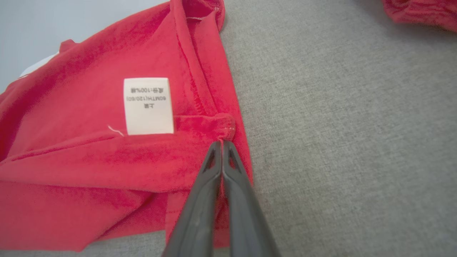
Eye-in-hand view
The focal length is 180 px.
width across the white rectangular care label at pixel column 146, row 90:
2.7 cm
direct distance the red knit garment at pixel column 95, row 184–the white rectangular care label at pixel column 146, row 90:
6.6 cm
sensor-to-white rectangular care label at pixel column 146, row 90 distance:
10.0 cm
